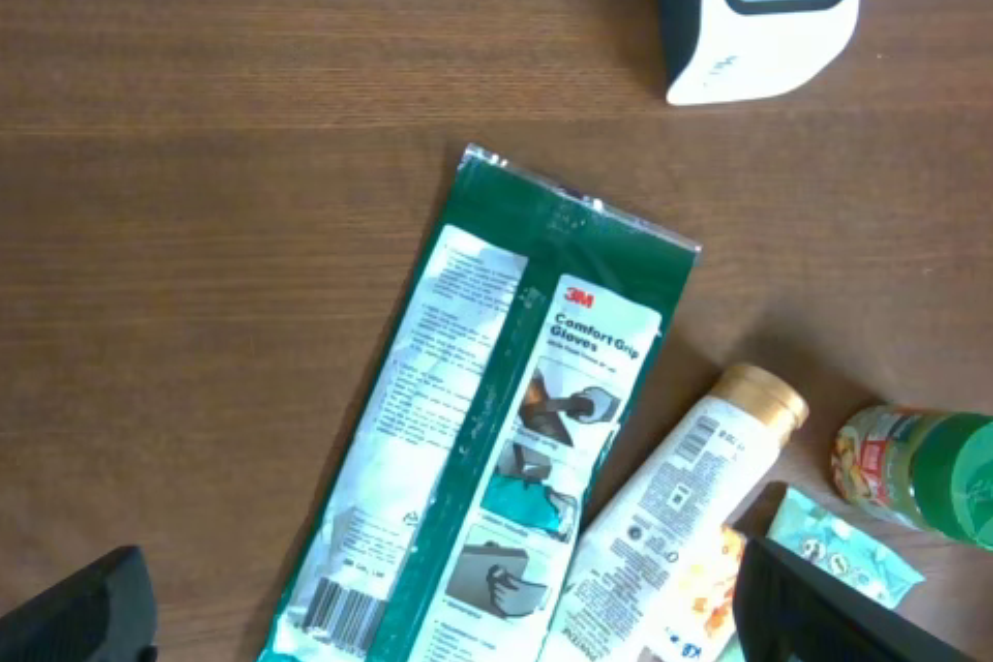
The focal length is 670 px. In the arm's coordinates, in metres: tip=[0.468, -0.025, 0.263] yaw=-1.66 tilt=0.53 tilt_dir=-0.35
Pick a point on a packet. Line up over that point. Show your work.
Packet: pixel (416, 603)
Where the gripper would land: (371, 430)
Error right in the picture ≈ 0.024 m
Error up in the picture ≈ -0.089 m
Picture right, in the arm's axes = (cos(yaw), sin(yaw)) = (cos(-1.66), sin(-1.66)) = (-0.089, -0.996)
Picture up, in the arm's axes = (-sin(yaw), cos(yaw)) = (0.996, -0.089)
Move = error right · picture right + error up · picture up = 0.024 · (-0.089, -0.996) + (-0.089) · (0.996, -0.089) = (-0.091, -0.016) m
Goal = tip + move = (0.468, -0.025) + (-0.091, -0.016) = (0.377, -0.041) m
Length of the move = √((-0.091)² + (-0.016)²) = 0.092 m
Lined up to begin with (within 0.02 m)? 0.092 ≥ 0.02, so no
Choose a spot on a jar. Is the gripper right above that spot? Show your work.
Jar: pixel (954, 474)
Where the gripper would land: (371, 430)
Error right in the picture ≈ 0.281 m
Error up in the picture ≈ -0.018 m
Picture right, in the arm's axes = (cos(yaw), sin(yaw)) = (cos(-1.66), sin(-1.66)) = (-0.089, -0.996)
Picture up, in the arm's axes = (-sin(yaw), cos(yaw)) = (0.996, -0.089)
Move = error right · picture right + error up · picture up = 0.281 · (-0.089, -0.996) + (-0.018) · (0.996, -0.089) = (-0.043, -0.278) m
Goal = tip + move = (0.468, -0.025) + (-0.043, -0.278) = (0.425, -0.303) m
Length of the move = √((-0.043)² + (-0.278)²) = 0.281 m
Lined up (within 0.02 m)? 0.281 ≥ 0.02, so no
